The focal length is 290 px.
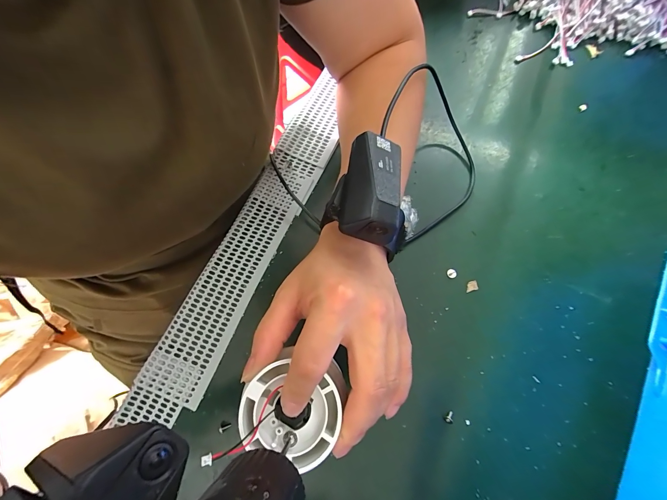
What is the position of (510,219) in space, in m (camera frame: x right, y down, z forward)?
(0.172, -0.030, 0.279)

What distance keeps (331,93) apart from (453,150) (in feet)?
0.487

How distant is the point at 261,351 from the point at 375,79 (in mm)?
223

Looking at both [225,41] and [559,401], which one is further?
[559,401]

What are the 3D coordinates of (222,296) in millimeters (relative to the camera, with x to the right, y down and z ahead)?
(-98, 41, 254)

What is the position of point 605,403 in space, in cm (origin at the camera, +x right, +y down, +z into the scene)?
(21.2, 12.0, 22.4)

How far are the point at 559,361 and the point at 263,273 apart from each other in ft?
0.862

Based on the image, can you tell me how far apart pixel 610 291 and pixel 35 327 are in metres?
1.101

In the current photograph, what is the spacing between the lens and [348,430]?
0.148 metres

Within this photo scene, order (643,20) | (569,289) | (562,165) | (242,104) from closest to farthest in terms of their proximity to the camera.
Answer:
1. (242,104)
2. (569,289)
3. (562,165)
4. (643,20)

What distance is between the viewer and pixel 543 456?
0.217 m

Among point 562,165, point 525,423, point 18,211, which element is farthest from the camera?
point 562,165

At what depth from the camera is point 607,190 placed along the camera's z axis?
29.9 cm

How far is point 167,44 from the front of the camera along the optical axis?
14.9cm

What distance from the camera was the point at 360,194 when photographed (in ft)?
0.539

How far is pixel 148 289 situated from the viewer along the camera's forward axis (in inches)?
11.46

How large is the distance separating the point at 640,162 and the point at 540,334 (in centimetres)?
22.9

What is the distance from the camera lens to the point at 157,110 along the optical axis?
160 mm

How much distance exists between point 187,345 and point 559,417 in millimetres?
303

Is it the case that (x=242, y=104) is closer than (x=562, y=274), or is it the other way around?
(x=242, y=104)

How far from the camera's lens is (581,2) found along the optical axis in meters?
0.361

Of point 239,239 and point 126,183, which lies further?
point 239,239

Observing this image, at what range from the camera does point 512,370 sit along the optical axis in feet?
0.781
